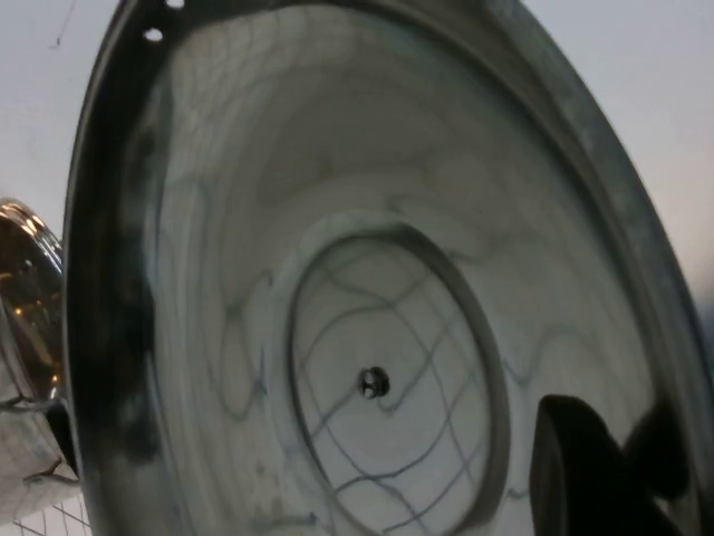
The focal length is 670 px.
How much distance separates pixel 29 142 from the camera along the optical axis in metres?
0.61

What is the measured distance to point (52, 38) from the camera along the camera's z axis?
54.6 centimetres

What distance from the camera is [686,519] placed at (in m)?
0.10

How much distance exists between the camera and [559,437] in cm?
9.5

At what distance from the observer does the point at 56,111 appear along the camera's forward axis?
59.9 cm

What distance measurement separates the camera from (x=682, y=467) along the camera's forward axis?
0.10 m

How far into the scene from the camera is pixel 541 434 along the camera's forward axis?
10.8 cm

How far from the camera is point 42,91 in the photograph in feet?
1.90

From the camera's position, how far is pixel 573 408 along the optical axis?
0.347ft
